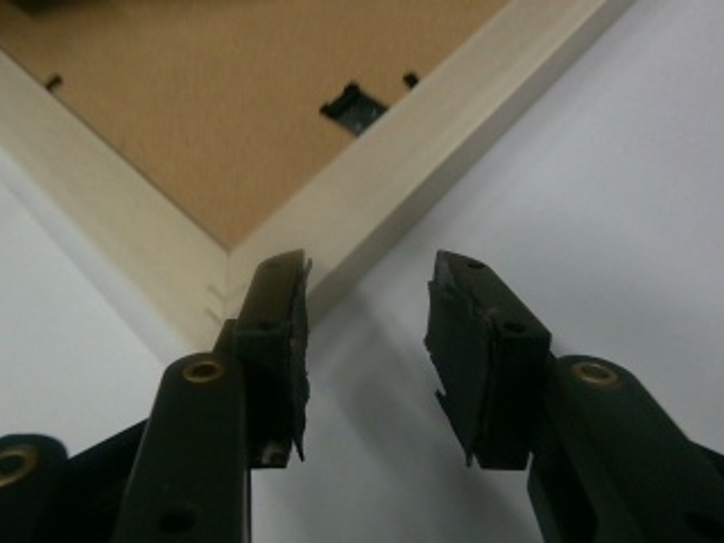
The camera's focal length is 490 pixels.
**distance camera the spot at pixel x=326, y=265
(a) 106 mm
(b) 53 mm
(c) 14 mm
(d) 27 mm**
a

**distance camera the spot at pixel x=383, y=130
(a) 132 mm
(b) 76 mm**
a

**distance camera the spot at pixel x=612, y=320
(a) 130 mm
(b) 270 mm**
a

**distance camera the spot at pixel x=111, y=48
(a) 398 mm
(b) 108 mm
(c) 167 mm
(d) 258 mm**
c

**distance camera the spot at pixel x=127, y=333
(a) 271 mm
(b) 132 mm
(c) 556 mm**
b

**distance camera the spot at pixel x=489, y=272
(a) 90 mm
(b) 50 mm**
a

